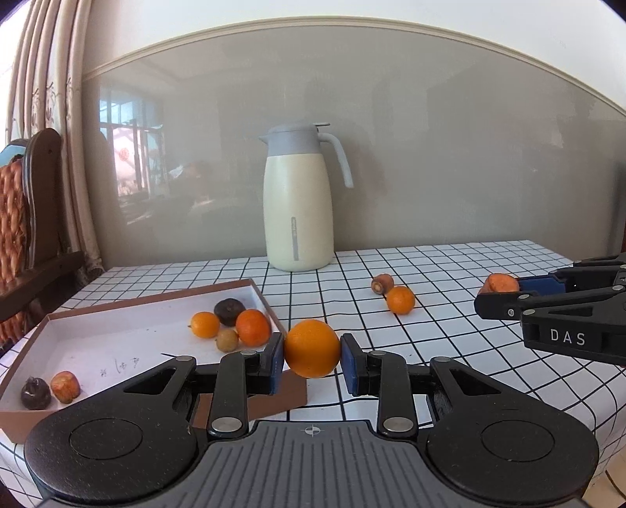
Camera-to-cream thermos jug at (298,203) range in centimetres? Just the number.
50.5

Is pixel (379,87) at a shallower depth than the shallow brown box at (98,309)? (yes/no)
no

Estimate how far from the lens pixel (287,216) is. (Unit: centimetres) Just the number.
51.1

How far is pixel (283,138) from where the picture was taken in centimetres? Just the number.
47.9

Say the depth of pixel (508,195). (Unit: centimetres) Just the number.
65.2

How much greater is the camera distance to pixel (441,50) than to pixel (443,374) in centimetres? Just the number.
44.0

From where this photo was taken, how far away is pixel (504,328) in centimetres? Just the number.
32.0

